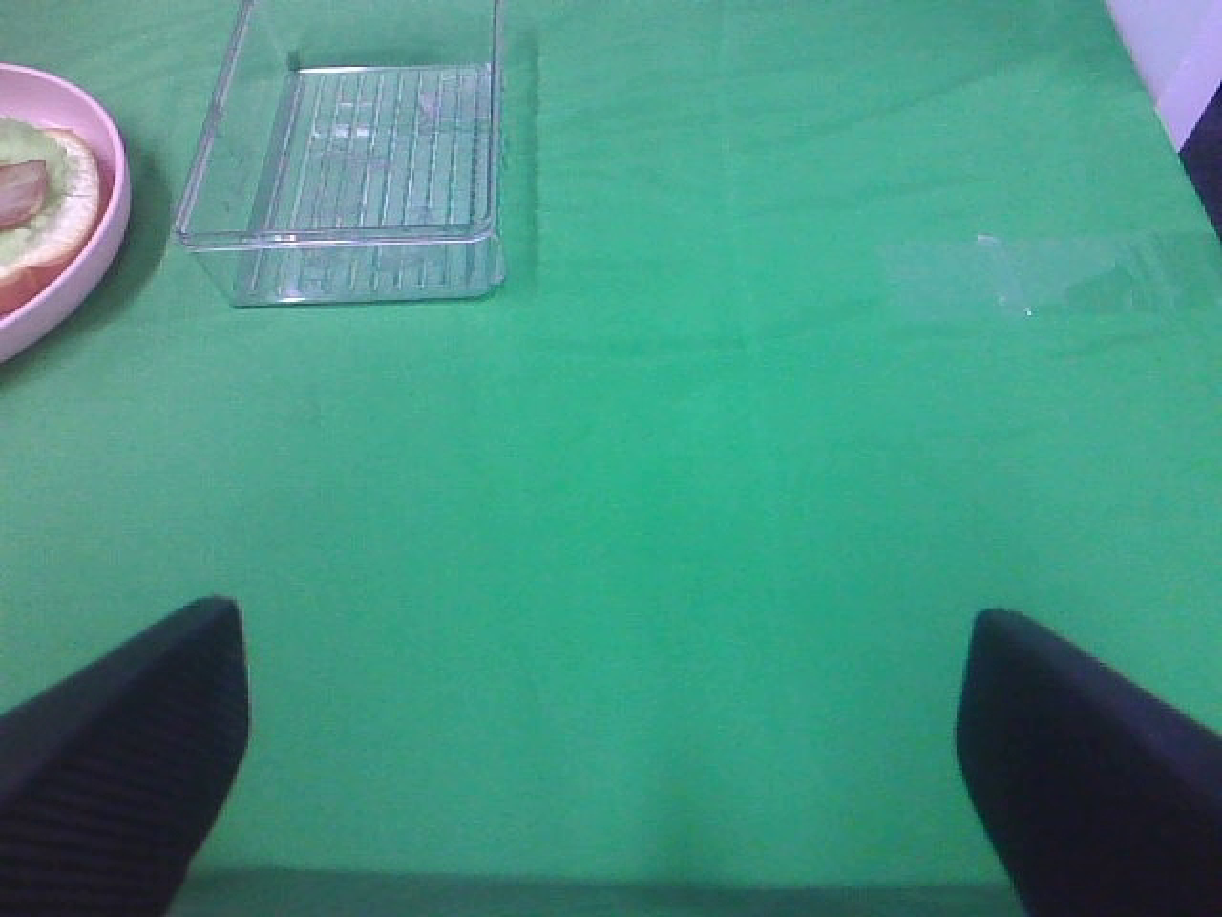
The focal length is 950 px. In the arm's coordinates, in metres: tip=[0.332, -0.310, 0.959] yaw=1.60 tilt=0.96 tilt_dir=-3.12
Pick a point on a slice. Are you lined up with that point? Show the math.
Slice: pixel (41, 247)
Spot straight below the gripper: (591, 916)
Error right in the image ≈ -0.241 m
Error up in the image ≈ 0.264 m
Image right, in the arm's axes = (cos(yaw), sin(yaw)) = (cos(1.60), sin(1.60)) = (-0.029, 1.000)
Image up, in the arm's axes = (-sin(yaw), cos(yaw)) = (-1.000, -0.029)
Move = error right * image right + error up * image up = -0.241 * (-0.029, 1.000) + 0.264 * (-1.000, -0.029) = (-0.257, -0.249) m
New position = tip + move = (0.332, -0.310) + (-0.257, -0.249) = (0.075, -0.559) m
Length of the move = sqrt((-0.257)^2 + (-0.249)^2) = 0.358 m
Lined up (within 0.02 m)? 0.358 >= 0.02, so no
